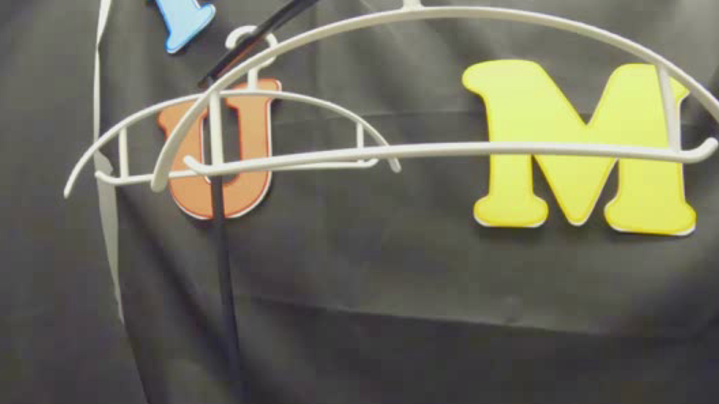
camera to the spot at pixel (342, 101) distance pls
0.726 m
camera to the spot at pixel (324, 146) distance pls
0.740 m
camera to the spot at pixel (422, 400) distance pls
0.691 m
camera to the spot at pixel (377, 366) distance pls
0.716 m
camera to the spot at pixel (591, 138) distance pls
0.588 m
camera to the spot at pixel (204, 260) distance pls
0.800 m
